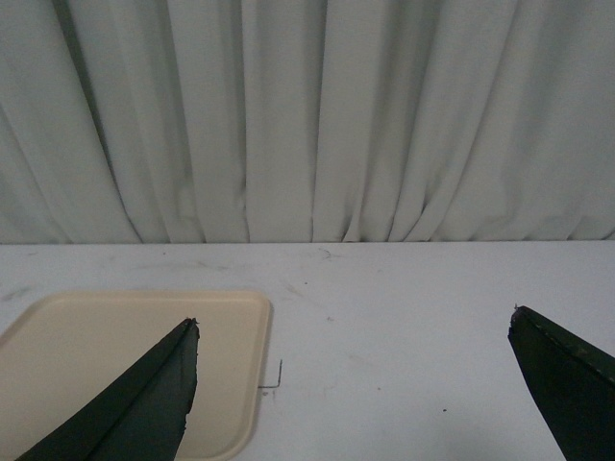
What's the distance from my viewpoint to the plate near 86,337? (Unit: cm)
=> 45.4 cm.
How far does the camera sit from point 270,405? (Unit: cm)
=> 37.4 cm.
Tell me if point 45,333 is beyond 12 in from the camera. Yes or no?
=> Yes.
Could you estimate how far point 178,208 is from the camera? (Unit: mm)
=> 586 mm.
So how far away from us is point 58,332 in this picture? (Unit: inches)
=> 18.1 in.
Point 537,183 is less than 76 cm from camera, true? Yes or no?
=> Yes.
